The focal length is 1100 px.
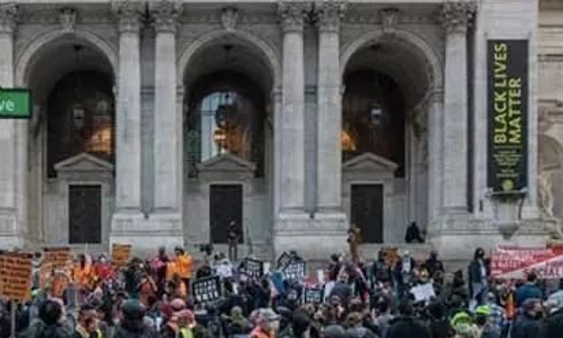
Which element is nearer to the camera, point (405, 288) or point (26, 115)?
point (26, 115)

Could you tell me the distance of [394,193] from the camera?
48786mm

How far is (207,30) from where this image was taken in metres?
42.8

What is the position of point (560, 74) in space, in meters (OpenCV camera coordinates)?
(12.53, -4.24, 50.20)

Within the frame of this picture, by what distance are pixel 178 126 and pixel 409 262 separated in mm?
12552

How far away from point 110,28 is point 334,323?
29.3 metres

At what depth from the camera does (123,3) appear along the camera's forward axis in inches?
1630

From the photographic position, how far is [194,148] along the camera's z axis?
4920cm

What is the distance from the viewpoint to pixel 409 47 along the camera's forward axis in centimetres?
4409

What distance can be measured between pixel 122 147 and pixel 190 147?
7.57 meters

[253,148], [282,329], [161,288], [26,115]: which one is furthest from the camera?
[253,148]

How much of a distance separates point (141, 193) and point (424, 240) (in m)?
11.8

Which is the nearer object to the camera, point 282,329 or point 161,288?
point 282,329

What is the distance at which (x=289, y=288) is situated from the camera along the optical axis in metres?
26.4

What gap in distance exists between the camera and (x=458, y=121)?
4255cm

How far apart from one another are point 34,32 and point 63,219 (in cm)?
907

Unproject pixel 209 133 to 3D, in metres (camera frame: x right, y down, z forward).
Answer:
(-3.26, -1.61, 49.68)

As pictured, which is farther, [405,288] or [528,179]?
[528,179]

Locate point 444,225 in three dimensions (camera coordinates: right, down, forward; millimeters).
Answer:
(6176, 2126, 42061)

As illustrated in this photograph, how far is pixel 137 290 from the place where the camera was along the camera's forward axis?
2645cm

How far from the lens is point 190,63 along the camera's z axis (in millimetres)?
45407

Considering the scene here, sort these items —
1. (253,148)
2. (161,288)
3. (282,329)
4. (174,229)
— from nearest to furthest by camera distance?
(282,329) → (161,288) → (174,229) → (253,148)

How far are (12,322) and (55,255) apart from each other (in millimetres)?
7562
